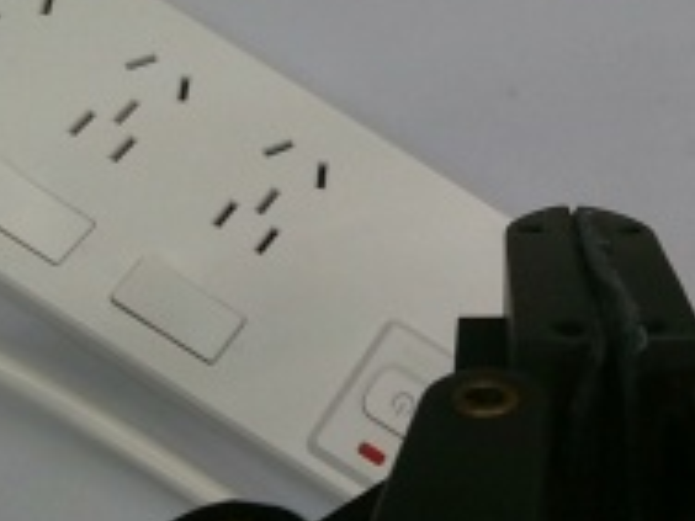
**Question:** From this vantage point, how far off is the white plastic three-outlet power strip at pixel (105, 160), in metres? Use a full sentence.
**Answer:** The distance between the lens and the white plastic three-outlet power strip at pixel (105, 160) is 0.219 meters.

**Question:** Looking at this photo, what's the depth of the spot at pixel (645, 434), in metres? Use a full sentence.
**Answer:** The estimated depth of the spot at pixel (645, 434) from the camera is 0.077 meters.

**Question:** What's the distance to the spot at pixel (341, 5) from the camera position, in metres? Use a full sentence.
**Answer:** Relative to the camera, the spot at pixel (341, 5) sits at a depth of 0.270 meters.

**Question:** How far apart, point to point, are the spot at pixel (49, 31) and the white plastic three-outlet power strip at pixel (105, 160), in metres? Use a full sentence.
**Answer:** The distance separating the spot at pixel (49, 31) and the white plastic three-outlet power strip at pixel (105, 160) is roughly 0.042 meters.

**Question:** Check whether the distance from the camera to the spot at pixel (116, 308) exceeds 0.1 meters.
**Answer:** Yes

**Question:** In this image, is the spot at pixel (90, 127) over 0.5 meters away from the camera?
**Answer:** No

